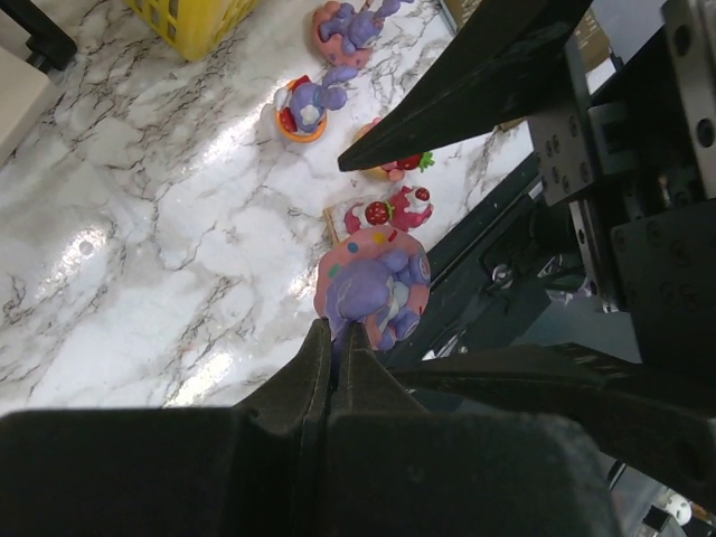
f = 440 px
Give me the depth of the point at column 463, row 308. Approximately 49.9 centimeters.
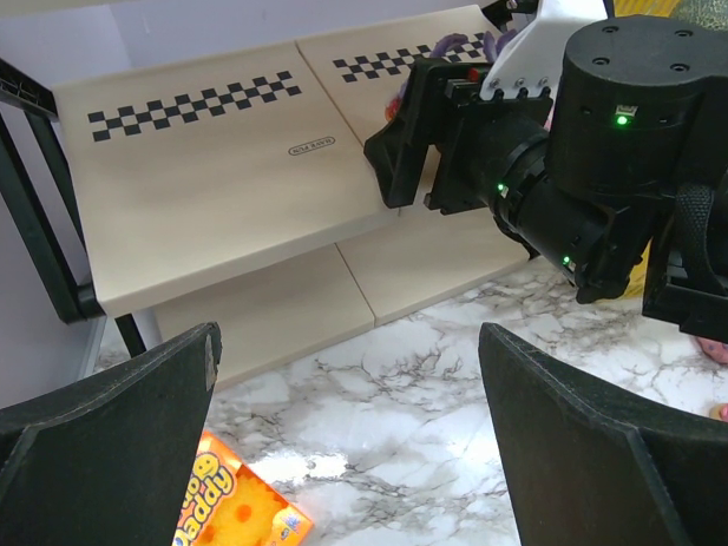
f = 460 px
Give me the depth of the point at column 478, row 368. Approximately 54.8 centimeters.
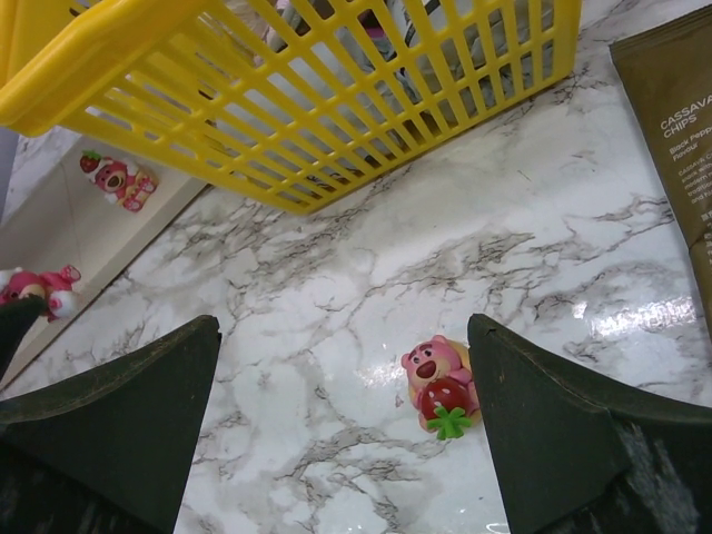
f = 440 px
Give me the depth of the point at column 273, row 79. Approximately 25.4 centimeters.
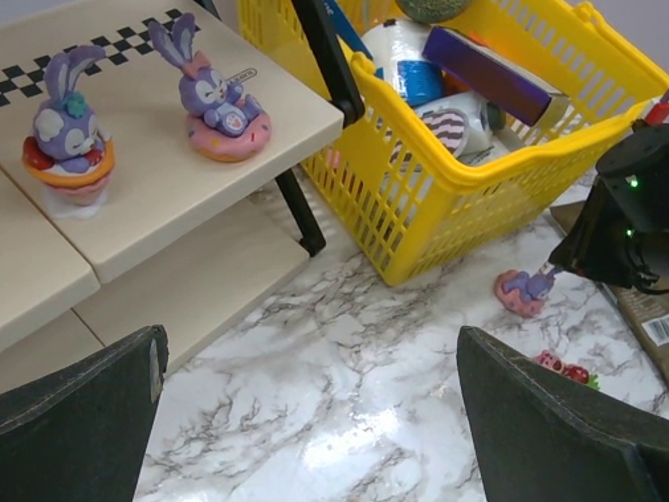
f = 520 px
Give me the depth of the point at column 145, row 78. Approximately 41.9 centimeters.
